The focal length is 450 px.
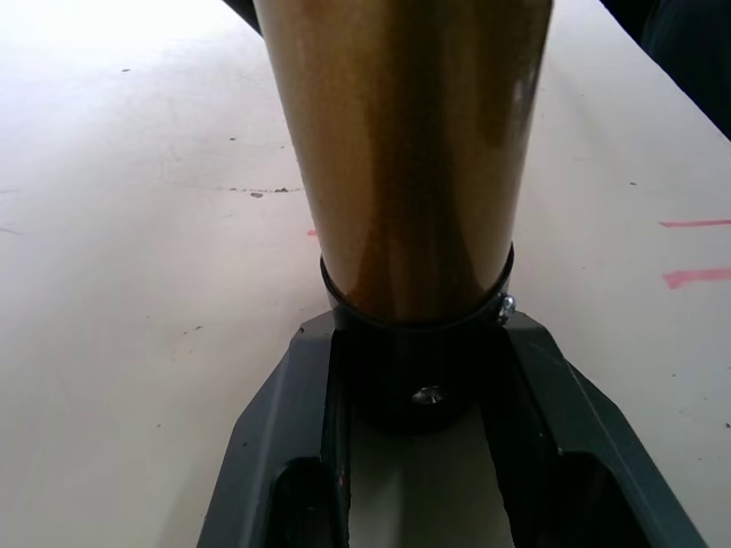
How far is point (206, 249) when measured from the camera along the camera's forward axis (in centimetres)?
12.2

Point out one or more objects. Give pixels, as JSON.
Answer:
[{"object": "gold barrel", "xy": [400, 147]}]

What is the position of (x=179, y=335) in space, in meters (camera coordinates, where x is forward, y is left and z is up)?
(0.102, 0.042, -0.014)

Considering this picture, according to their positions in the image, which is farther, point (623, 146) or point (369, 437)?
point (623, 146)

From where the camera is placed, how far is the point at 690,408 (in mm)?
85

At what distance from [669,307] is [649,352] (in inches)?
0.60

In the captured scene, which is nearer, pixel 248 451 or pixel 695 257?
pixel 248 451

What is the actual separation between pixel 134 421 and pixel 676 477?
10.0 cm

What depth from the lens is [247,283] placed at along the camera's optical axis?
112 mm

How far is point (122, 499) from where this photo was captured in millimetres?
78

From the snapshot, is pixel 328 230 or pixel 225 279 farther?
pixel 225 279

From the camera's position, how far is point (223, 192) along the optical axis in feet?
0.459

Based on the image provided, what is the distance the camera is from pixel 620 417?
2.47 inches

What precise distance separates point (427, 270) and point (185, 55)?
0.695 ft

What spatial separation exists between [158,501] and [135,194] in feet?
0.326

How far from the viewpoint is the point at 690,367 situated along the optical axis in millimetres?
91

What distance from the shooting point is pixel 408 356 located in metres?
0.070

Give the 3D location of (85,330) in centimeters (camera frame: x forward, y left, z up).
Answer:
(10.5, 6.6, -1.3)
